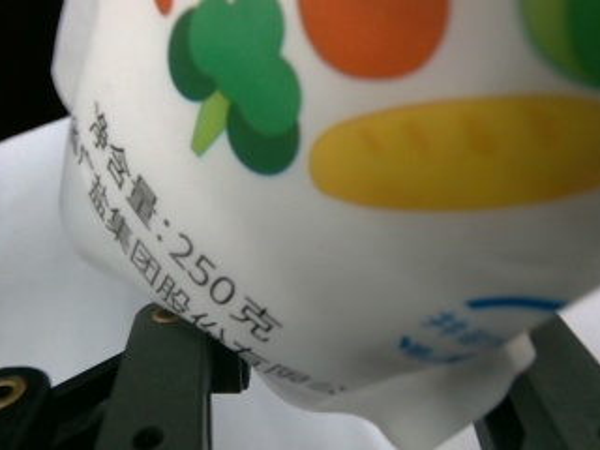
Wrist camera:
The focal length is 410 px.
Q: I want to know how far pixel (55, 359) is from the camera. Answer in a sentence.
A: The estimated depth of pixel (55, 359) from the camera is 7.1 inches.
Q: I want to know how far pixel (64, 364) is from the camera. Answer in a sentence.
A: The estimated depth of pixel (64, 364) from the camera is 7.0 inches.
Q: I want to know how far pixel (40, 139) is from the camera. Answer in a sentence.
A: The estimated depth of pixel (40, 139) from the camera is 12.2 inches.
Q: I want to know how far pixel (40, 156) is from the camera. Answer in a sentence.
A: The estimated depth of pixel (40, 156) from the camera is 11.5 inches.
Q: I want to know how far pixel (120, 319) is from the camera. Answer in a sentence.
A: The estimated depth of pixel (120, 319) from the camera is 7.5 inches.
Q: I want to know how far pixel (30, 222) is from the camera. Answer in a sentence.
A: The estimated depth of pixel (30, 222) from the camera is 9.7 inches.
